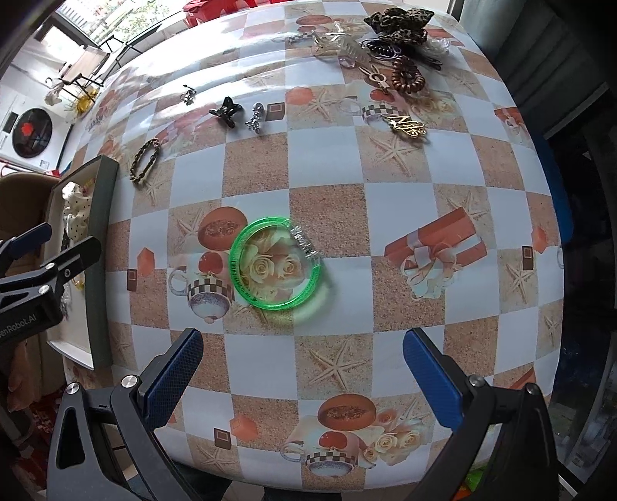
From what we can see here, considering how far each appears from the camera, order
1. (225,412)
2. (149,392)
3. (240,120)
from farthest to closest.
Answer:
(240,120) → (225,412) → (149,392)

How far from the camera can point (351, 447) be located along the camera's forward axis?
0.174 metres

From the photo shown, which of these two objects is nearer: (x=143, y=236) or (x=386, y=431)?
(x=386, y=431)

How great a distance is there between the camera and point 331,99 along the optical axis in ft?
0.671

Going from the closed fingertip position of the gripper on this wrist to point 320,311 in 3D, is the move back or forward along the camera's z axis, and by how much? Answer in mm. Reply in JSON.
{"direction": "forward", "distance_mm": 64}

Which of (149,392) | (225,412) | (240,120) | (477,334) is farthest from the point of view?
(240,120)

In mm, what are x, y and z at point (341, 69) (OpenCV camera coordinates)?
(45, -227, 206)

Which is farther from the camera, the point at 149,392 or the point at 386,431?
the point at 386,431

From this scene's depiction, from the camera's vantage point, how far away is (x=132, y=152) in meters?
0.242

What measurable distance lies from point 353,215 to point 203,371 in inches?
8.05

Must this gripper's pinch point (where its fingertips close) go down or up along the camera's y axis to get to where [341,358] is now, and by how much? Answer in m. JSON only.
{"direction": "down", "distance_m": 0.044}

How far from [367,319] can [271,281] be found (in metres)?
0.087

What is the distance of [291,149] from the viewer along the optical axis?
20.7 cm

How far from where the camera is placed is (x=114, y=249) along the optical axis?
233 mm

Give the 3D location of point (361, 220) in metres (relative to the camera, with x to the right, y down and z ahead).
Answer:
(0.050, -0.036, 0.193)

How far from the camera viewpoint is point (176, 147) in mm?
228

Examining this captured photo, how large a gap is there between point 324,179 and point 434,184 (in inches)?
4.05

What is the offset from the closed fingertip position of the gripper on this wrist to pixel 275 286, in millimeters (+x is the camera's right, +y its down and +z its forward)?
(-24, -16, 71)

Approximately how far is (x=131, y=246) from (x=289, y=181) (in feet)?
0.651

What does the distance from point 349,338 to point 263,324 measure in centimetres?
7.3

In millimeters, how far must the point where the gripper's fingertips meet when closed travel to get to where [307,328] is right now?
67

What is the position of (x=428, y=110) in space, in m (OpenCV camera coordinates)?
(0.136, -0.165, 0.189)

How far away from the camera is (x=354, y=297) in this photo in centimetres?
19.0

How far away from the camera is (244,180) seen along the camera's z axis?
0.692 ft

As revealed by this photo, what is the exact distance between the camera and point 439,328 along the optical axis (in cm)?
17.7

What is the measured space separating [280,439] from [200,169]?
287mm
